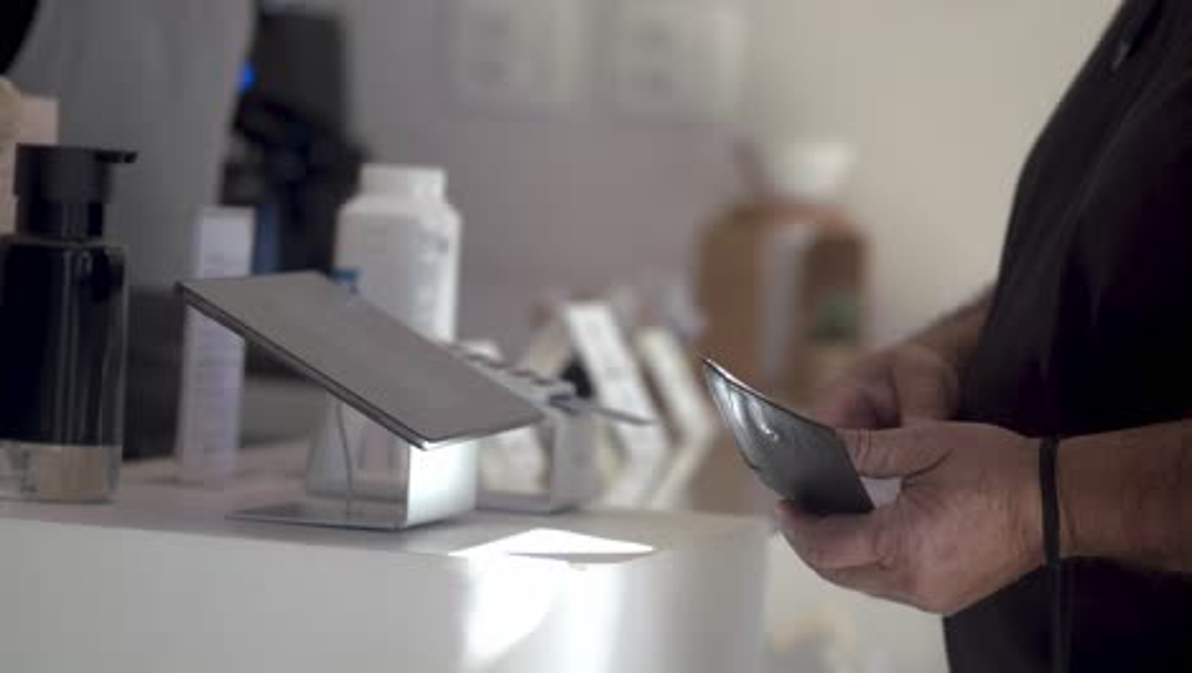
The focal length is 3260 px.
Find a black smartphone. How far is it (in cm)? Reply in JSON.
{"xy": [788, 449], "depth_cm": 170.3}
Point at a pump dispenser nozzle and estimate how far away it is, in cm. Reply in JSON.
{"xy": [64, 189], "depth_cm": 177.1}
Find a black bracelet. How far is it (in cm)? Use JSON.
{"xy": [1050, 500], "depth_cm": 170.2}
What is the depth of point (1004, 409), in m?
1.882
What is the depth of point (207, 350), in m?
2.031
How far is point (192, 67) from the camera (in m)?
2.351
